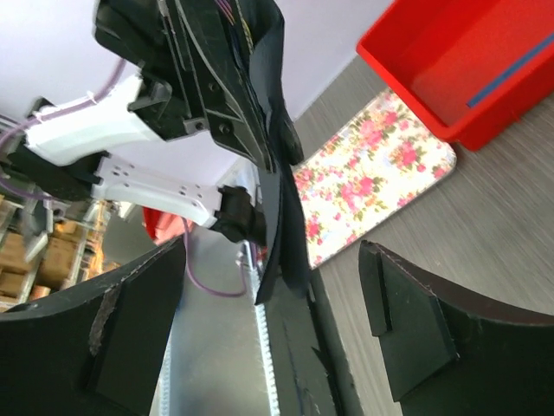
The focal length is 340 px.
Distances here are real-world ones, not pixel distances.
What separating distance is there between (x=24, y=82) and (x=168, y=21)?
649mm

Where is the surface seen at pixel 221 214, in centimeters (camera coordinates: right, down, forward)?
(-9.8, 1.2, 58.0)

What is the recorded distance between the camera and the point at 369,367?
0.439m

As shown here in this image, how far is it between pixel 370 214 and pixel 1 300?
12.989 ft

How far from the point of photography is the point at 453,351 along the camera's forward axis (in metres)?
0.074

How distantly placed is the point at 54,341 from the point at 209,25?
192 millimetres

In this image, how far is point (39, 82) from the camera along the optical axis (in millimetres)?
681

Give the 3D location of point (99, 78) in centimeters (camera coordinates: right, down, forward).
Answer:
(-37.0, -26.7, 69.4)

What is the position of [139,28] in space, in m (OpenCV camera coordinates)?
(-0.111, -0.144, 0.269)

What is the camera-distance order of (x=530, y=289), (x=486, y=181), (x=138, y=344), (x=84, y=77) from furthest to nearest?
(x=84, y=77)
(x=486, y=181)
(x=530, y=289)
(x=138, y=344)

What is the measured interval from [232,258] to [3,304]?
3.584 metres

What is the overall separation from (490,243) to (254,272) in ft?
1.425

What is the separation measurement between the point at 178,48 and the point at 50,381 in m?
0.210

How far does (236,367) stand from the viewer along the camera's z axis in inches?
25.03

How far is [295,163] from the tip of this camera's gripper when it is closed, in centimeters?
6.6

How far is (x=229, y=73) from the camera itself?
199mm

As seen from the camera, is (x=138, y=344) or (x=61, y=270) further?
(x=61, y=270)

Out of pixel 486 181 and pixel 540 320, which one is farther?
pixel 486 181

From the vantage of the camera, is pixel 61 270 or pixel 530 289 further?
pixel 61 270

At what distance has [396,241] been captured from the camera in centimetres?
47.5

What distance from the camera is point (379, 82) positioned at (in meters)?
0.614

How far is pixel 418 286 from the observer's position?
0.093 m

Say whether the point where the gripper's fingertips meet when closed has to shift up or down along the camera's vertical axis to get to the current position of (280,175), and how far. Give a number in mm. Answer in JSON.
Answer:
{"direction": "up", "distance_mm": 36}

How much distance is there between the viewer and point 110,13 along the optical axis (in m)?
0.260

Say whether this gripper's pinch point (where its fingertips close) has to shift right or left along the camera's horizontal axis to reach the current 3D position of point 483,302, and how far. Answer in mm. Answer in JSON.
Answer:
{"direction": "right", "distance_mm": 53}

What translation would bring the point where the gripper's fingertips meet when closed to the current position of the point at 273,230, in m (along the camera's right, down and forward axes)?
(0.000, -0.003, 0.080)

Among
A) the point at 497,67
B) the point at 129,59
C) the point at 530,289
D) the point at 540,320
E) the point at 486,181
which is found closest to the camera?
the point at 540,320
